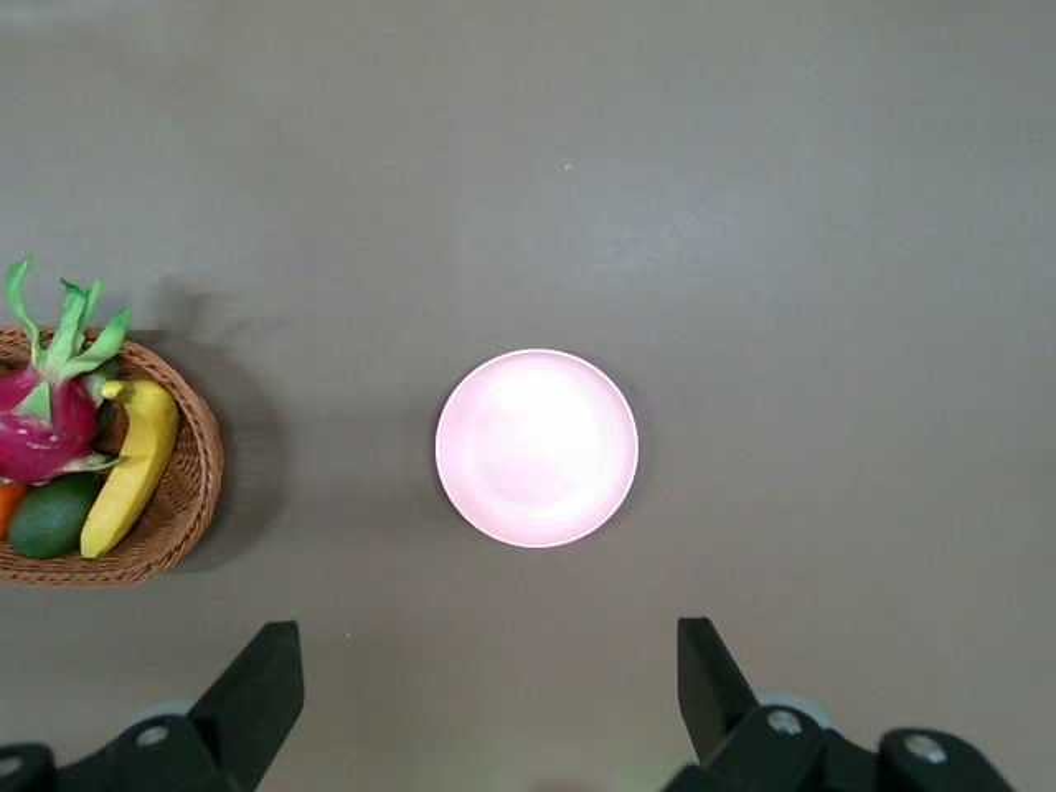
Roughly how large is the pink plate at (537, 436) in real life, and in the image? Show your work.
Physical size: about 19.5 cm
Edges: (436, 448), (637, 448)
Size in the image = 637 - 436 = 201 px
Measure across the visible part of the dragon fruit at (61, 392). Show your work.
Physical size: about 17.2 cm
Edges: (56, 475), (69, 282)
Size in the image = sqrt((69 - 56)^2 + (475 - 282)^2) = 193 px
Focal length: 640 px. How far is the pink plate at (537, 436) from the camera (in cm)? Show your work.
Depth = focal length * physical size / size in the image = 640 * 19.5 / 201 = 62.1 cm
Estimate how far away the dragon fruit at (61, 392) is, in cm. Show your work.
Depth = focal length * physical size / size in the image = 640 * 17.2 / 193 = 57.0 cm
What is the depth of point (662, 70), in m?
0.591
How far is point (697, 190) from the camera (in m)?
0.606
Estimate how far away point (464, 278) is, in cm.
62.0
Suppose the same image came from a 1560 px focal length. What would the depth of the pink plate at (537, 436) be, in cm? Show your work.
Depth = focal length * physical size / size in the image = 1560 * 19.5 / 201 = 151.3 cm
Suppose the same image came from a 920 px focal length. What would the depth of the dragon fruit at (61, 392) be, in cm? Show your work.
Depth = focal length * physical size / size in the image = 920 * 17.2 / 193 = 82.0 cm
